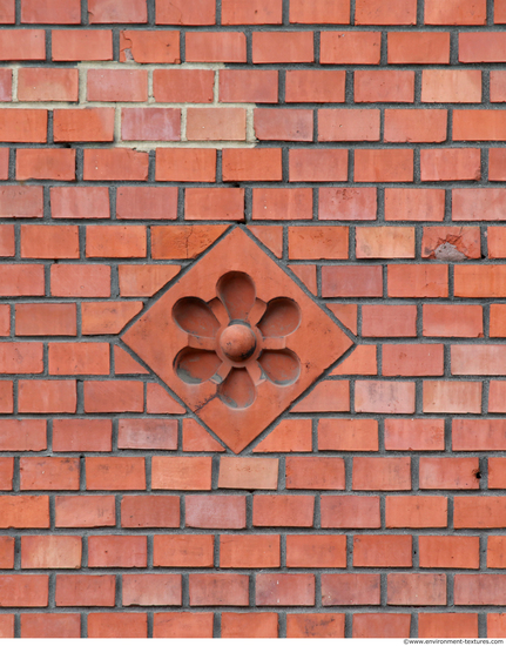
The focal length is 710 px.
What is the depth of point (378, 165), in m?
1.322
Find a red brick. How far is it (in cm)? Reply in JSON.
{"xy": [418, 47], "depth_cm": 131.3}
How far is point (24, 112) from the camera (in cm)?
132.8
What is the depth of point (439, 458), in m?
1.322
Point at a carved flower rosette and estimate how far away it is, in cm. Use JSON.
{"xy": [237, 341], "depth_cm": 131.1}
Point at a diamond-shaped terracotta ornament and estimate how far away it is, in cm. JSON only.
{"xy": [237, 340], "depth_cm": 131.2}
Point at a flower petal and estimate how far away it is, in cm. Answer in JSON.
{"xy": [237, 294], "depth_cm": 136.3}
